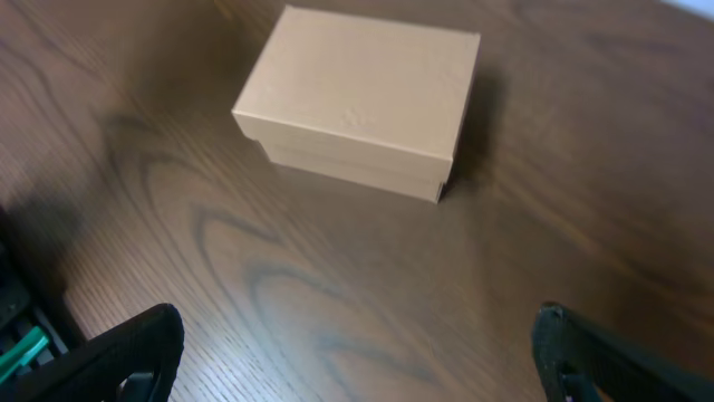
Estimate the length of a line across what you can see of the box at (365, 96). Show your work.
Physical size ≈ 19.2 cm
Edges: (253, 70), (462, 119)
Size in the image = sqrt((462 - 253)^2 + (119 - 70)^2) = 215 px
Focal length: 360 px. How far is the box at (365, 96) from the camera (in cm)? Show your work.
Depth = focal length * physical size / size in the image = 360 * 19.2 / 215 = 32.1 cm
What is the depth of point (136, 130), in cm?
45.5
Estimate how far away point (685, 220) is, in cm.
34.4
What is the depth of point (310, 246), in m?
0.375
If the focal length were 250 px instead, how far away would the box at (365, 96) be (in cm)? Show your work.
Depth = focal length * physical size / size in the image = 250 * 19.2 / 215 = 22.3 cm
